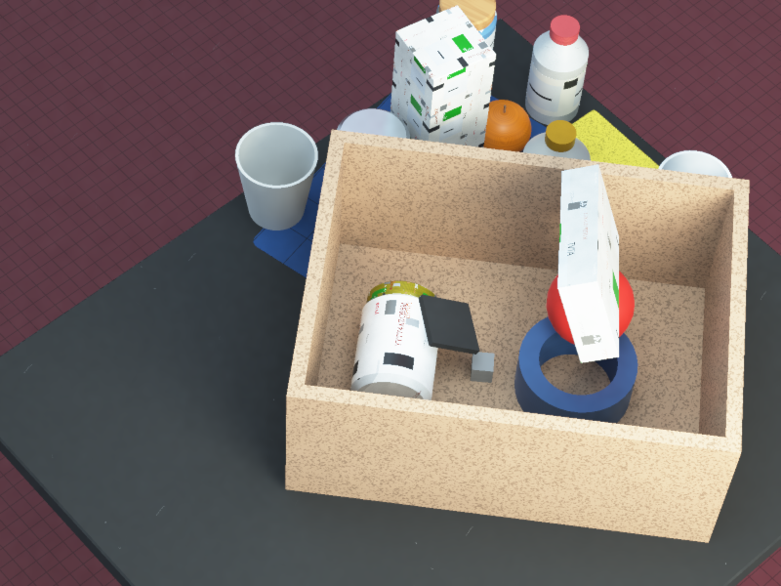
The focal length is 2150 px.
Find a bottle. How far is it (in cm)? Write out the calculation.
Pixel: (556, 72)
Edges: (530, 65), (584, 74)
Size in pixels = sqrt((584 - 530)**2 + (74 - 65)**2) = 55 px
True size ~ 5.7 cm
Depth = focal length * true size / size in pixels = 2150 * 5.7 / 55 = 222.8 cm
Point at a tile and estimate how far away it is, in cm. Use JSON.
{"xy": [448, 324], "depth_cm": 205.1}
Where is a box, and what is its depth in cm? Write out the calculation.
Pixel: (443, 79)
Edges: (434, 140), (450, 7)
Size in pixels = sqrt((450 - 434)**2 + (140 - 7)**2) = 134 px
True size ~ 13.1 cm
Depth = focal length * true size / size in pixels = 2150 * 13.1 / 134 = 210.2 cm
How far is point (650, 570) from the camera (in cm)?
199.5
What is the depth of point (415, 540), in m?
2.002
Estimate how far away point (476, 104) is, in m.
2.117
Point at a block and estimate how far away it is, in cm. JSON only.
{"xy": [482, 367], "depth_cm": 208.2}
